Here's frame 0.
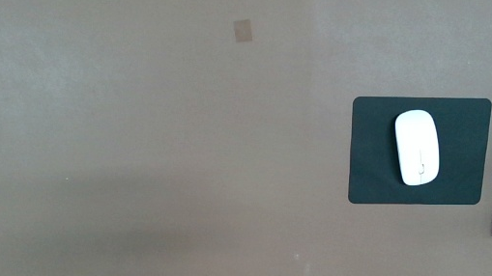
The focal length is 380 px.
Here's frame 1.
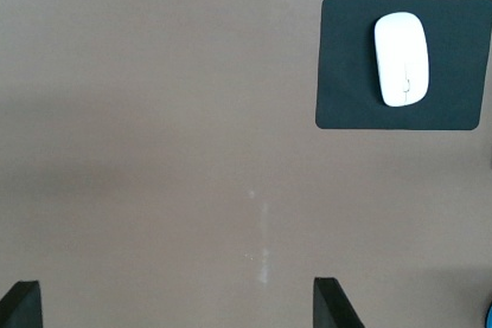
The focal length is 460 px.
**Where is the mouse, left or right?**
Right.

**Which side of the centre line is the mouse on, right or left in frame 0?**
Right.

